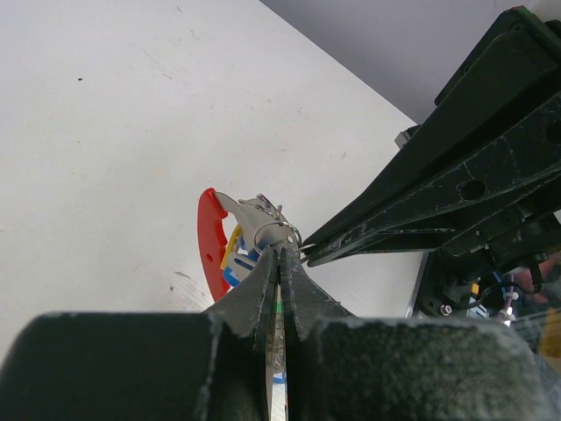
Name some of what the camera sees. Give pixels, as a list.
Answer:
- silver rings (267, 230)

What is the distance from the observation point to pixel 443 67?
1.990 ft

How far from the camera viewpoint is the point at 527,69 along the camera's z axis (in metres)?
0.116

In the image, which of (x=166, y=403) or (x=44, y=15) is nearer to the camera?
(x=166, y=403)

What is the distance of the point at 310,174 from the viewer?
0.458 m

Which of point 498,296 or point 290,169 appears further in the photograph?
point 498,296

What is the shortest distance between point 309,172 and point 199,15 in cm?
30.9

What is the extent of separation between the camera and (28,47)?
377 mm

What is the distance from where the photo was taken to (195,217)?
0.360 m

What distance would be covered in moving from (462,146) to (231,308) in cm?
11.1

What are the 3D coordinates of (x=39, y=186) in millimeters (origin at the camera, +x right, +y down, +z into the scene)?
(-221, -25, 311)

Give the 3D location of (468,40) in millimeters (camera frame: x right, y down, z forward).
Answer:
(312, -288, 565)

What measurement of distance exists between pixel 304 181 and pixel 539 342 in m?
0.408

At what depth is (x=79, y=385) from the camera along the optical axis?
3.0cm

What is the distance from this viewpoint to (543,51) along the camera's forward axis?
0.116 m

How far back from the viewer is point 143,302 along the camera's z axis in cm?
30.0

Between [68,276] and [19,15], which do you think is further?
[19,15]

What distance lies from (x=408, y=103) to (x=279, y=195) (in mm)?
407
